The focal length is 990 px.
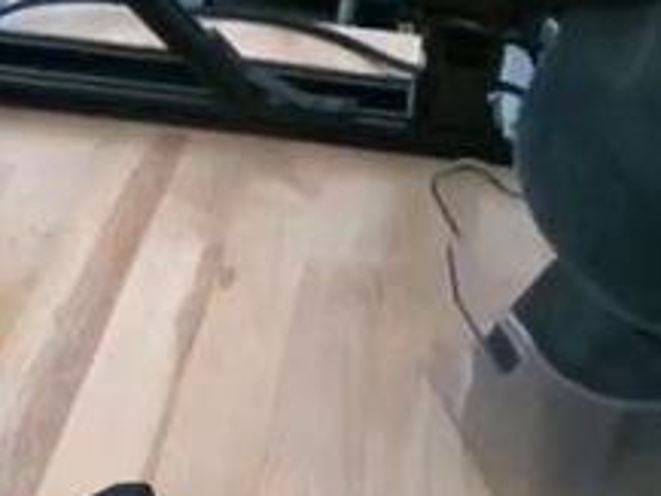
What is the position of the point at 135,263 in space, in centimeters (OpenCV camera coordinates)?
(-10.9, 1.0, 56.5)

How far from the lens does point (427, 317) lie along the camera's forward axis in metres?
0.537

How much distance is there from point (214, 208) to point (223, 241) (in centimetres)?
3.5

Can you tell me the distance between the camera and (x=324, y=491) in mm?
439

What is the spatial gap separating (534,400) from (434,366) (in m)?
0.106

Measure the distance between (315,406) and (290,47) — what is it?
0.377 meters

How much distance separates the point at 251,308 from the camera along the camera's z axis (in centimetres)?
53.8

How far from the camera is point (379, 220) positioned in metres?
0.609

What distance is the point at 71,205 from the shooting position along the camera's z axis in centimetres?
60.8

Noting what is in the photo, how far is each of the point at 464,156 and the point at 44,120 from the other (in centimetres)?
28.3

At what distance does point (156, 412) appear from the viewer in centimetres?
47.3

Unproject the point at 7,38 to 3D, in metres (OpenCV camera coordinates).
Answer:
(-0.225, -0.145, 0.723)

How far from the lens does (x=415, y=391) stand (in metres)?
0.493

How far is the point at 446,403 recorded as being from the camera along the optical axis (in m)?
0.486

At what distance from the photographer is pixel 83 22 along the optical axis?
0.779 meters

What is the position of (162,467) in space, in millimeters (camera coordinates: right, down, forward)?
(-76, 101, 447)

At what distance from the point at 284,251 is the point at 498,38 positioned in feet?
0.642
